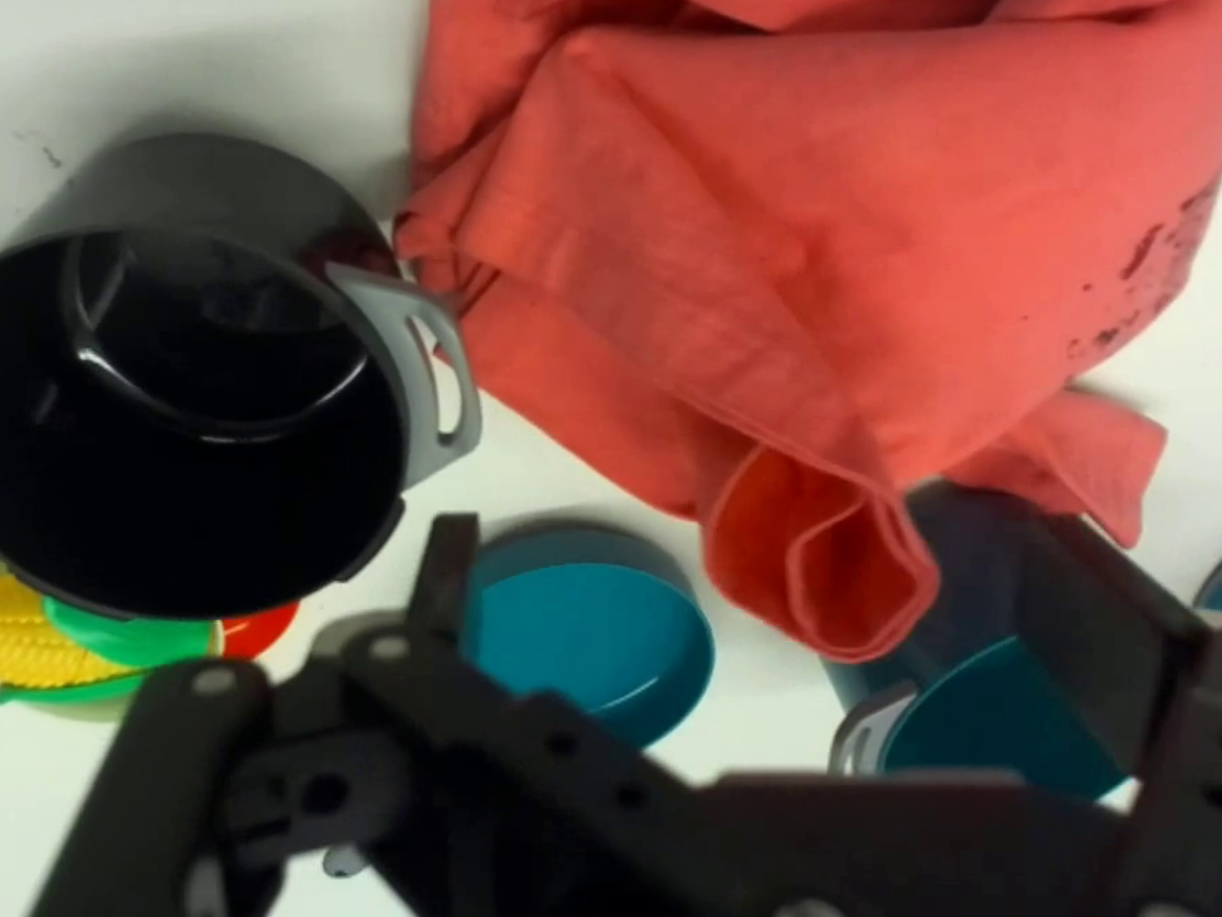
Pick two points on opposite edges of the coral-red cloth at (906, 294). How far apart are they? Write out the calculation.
Actual span: about 21.3 cm
Opposite edges: (458, 294), (1175, 294)
Span in the image = 1175 - 458 = 717 px
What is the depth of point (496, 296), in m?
0.301
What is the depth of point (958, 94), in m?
0.236
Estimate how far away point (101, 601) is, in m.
0.265
